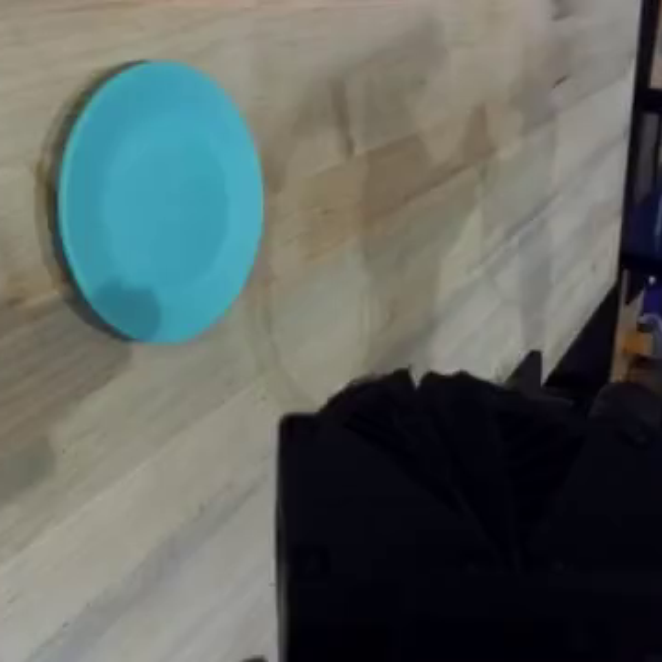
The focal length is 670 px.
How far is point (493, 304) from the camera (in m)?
0.630
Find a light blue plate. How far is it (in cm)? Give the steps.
Location: (160, 195)
Opposite edges: (159, 63), (159, 341)
Apparent size = 341 - 63 = 278 px
True size: about 11.3 cm
Distance = focal length * true size / apparent size = 670 * 11.3 / 278 = 27.2 cm
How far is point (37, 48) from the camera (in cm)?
23.1
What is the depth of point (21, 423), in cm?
24.9
